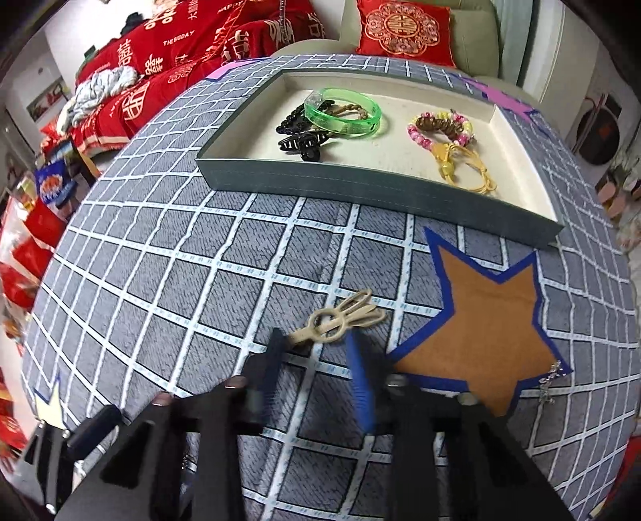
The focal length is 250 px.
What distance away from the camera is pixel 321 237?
15.6 centimetres

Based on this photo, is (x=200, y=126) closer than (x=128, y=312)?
No

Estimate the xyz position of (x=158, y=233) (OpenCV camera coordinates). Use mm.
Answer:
(-128, -33, 173)

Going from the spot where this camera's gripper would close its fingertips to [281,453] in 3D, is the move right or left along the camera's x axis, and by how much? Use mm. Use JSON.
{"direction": "left", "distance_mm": 18}

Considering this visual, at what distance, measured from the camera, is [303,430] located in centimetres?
10.8

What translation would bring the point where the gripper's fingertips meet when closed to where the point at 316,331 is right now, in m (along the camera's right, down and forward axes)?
(0.000, -0.006, 0.000)

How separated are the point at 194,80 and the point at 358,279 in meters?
1.206

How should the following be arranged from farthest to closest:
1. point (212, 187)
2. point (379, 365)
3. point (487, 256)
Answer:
point (212, 187) > point (487, 256) > point (379, 365)

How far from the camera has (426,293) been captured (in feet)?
0.442

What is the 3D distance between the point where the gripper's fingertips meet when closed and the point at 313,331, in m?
0.006

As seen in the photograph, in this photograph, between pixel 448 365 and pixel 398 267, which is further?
pixel 398 267

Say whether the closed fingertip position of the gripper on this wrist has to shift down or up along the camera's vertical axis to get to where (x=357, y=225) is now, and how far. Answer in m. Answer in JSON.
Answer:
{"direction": "up", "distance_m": 0.068}

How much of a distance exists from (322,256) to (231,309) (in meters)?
0.064

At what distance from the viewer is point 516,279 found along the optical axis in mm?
132

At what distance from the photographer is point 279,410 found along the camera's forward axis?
0.114 m

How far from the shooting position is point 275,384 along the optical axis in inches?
3.52

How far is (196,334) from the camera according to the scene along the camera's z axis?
135 millimetres

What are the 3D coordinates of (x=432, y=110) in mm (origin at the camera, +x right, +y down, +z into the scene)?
(143, -198, 225)

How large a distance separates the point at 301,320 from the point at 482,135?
28.7 centimetres

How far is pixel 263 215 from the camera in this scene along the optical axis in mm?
169

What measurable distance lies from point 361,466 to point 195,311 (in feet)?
0.433

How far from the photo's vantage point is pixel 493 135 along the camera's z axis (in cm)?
20.7

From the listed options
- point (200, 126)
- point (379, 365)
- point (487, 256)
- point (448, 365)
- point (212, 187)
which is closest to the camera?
point (379, 365)

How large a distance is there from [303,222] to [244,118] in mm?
139

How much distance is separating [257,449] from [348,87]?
14.51 inches

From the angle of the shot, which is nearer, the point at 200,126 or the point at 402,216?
the point at 402,216

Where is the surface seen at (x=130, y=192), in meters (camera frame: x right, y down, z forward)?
(-0.203, -0.089, 0.206)
